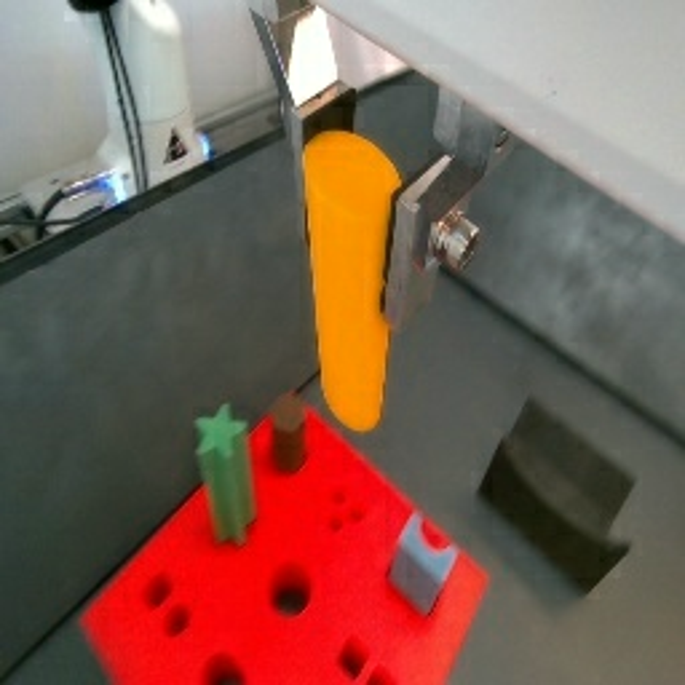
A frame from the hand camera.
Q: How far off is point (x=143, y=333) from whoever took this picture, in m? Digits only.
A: 0.402
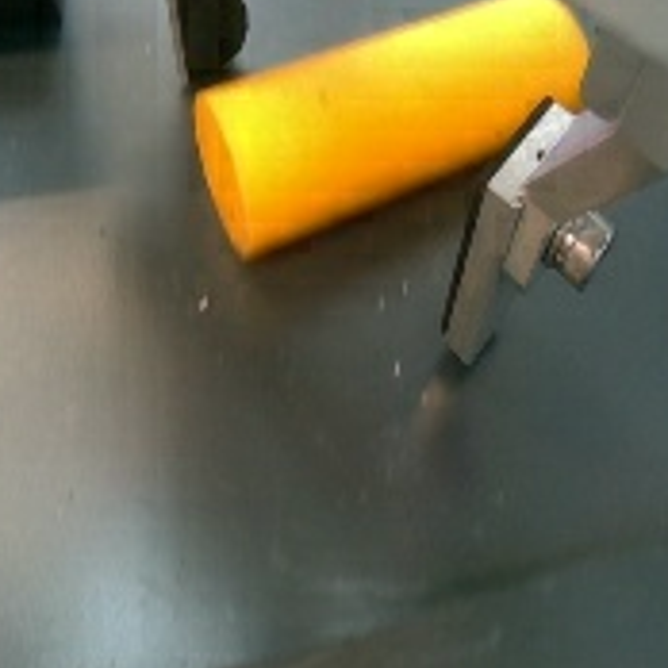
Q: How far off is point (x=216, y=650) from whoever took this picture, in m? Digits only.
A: 0.104
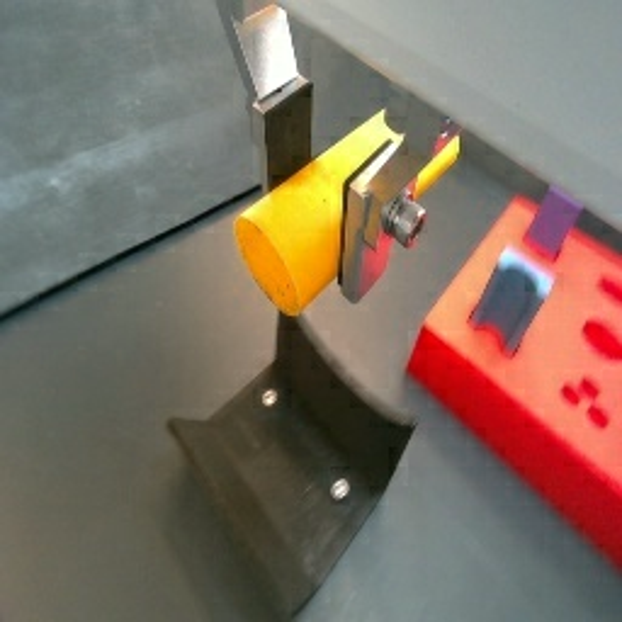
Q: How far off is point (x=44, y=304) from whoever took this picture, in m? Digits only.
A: 0.335
